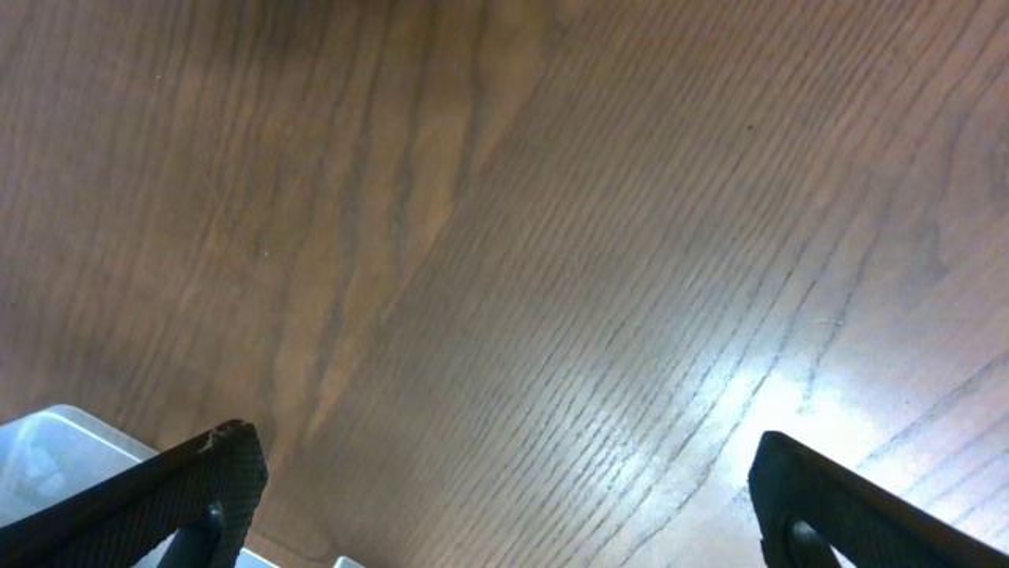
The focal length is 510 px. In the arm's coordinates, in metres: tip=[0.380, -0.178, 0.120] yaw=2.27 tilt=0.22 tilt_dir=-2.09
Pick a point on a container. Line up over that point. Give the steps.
Container: at (46, 450)
Going straight down, the gripper lands at: (524, 299)
Offset right in the picture ≈ -0.247 m
Offset up in the picture ≈ -0.089 m
Picture right, in the arm's axes = (cos(yaw), sin(yaw)) = (cos(2.27), sin(2.27)) = (-0.644, 0.765)
Picture up, in the arm's axes = (-sin(yaw), cos(yaw)) = (-0.765, -0.644)
Move = offset right · picture right + offset up · picture up = -0.247 · (-0.644, 0.765) + (-0.089) · (-0.765, -0.644) = (0.227, -0.132) m
New position = tip + move = (0.380, -0.178) + (0.227, -0.132) = (0.607, -0.310) m
Distance to move = √(0.227² + (-0.132)²) = 0.263 m
Already lined up (within 0.02 m)? 0.263 ≥ 0.02, so no
